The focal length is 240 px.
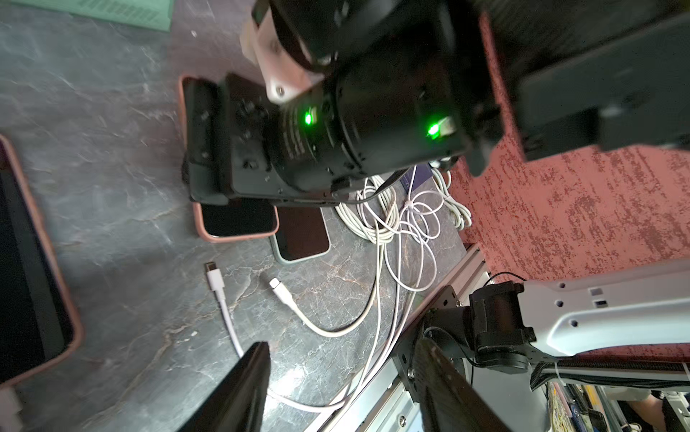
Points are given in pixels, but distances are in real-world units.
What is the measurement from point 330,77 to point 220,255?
0.183 metres

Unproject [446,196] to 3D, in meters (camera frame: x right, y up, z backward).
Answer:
(0.253, 0.041, -0.586)

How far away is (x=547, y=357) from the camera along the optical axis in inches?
9.55

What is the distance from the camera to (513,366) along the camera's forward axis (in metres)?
0.255

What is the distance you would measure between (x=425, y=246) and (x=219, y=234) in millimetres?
361

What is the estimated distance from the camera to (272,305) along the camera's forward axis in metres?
0.243

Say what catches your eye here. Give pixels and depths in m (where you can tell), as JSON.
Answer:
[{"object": "grey marbled tabletop", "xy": [112, 187], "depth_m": 0.196}, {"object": "thin white charging cable", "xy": [216, 282]}]

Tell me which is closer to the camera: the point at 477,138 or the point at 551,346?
the point at 477,138

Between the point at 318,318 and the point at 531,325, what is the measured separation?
8.41 inches

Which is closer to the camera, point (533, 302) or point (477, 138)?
point (477, 138)

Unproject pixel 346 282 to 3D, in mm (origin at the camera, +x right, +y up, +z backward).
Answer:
(6, -83, -311)

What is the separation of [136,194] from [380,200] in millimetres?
309

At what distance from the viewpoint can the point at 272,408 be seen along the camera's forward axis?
0.696 ft

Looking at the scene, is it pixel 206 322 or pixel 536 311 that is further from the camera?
pixel 536 311

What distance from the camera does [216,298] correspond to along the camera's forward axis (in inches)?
8.41

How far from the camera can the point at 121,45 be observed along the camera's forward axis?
0.239 metres

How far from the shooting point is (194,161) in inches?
5.40

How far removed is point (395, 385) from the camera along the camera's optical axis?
0.306 metres
